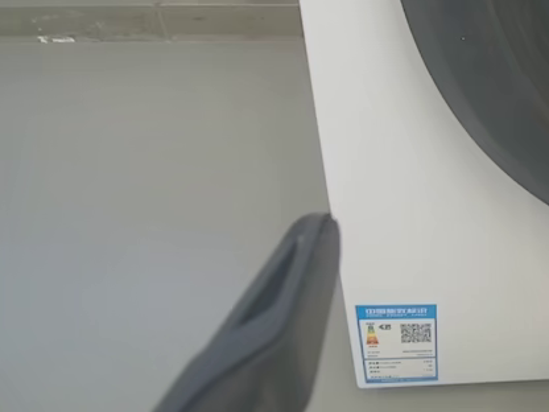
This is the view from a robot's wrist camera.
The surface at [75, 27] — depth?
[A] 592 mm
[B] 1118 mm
[B] 1118 mm
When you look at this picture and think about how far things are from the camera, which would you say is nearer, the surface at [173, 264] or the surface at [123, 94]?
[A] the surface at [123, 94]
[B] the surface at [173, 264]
[B] the surface at [173, 264]
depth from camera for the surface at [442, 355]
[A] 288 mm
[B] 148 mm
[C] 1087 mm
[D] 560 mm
[D] 560 mm
